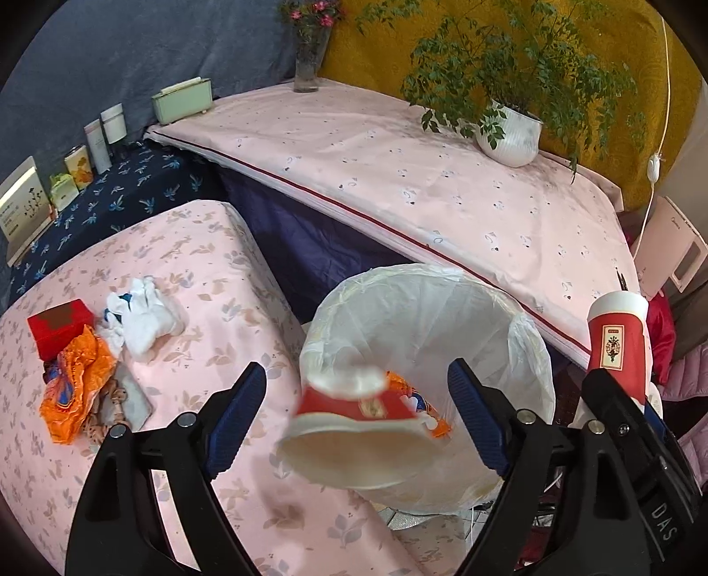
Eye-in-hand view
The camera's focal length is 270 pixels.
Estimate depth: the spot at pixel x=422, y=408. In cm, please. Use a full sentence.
The camera is separated from the spot at pixel x=422, y=408 by 41 cm.
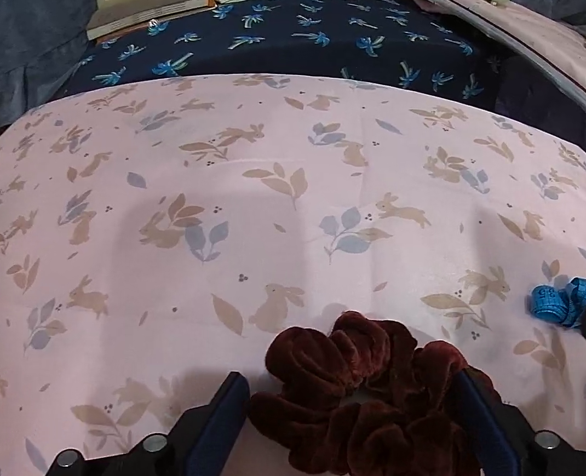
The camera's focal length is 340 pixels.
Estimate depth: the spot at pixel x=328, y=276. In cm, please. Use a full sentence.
The camera is separated from the spot at pixel x=328, y=276 by 15 cm.
